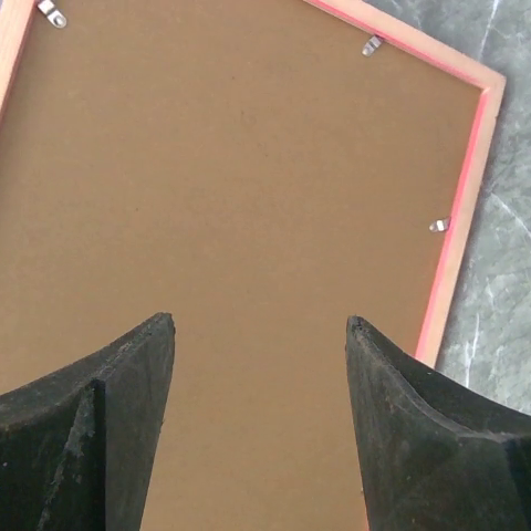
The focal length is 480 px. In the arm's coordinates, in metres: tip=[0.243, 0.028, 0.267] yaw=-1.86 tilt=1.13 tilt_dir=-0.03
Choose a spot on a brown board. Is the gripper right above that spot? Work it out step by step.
Brown board: at (240, 166)
Spot straight below the gripper: (429, 344)
Error right in the picture ≈ -0.084 m
Error up in the picture ≈ 0.112 m
Picture right, in the arm's axes = (cos(yaw), sin(yaw)) = (cos(-1.86), sin(-1.86)) = (-0.285, -0.958)
Picture up, in the arm's axes = (-sin(yaw), cos(yaw)) = (0.958, -0.285)
Move = error right × picture right + error up × picture up = -0.084 × (-0.285, -0.958) + 0.112 × (0.958, -0.285) = (0.131, 0.049) m
Target = tip + move = (0.243, 0.028) + (0.131, 0.049) = (0.374, 0.077) m
Distance to move = √(0.131² + 0.049²) = 0.140 m
Lined up (within 0.02 m)? 0.140 ≥ 0.02, so no
